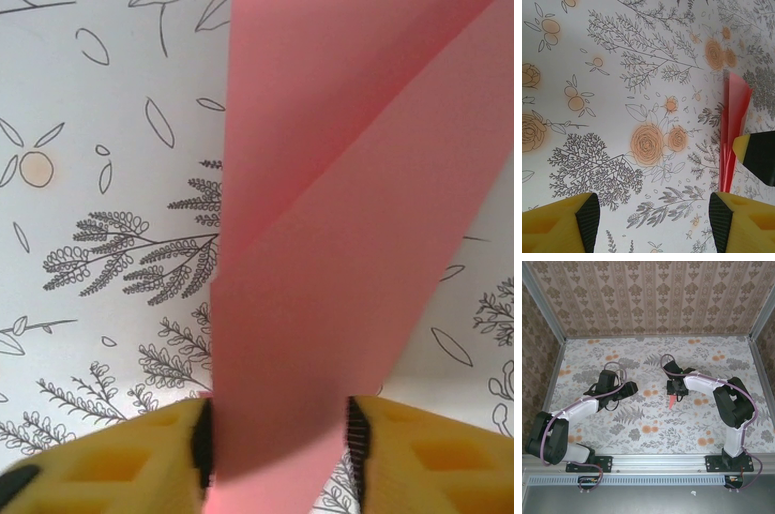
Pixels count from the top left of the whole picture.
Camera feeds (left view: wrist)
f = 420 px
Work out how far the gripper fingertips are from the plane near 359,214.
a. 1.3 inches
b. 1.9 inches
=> b
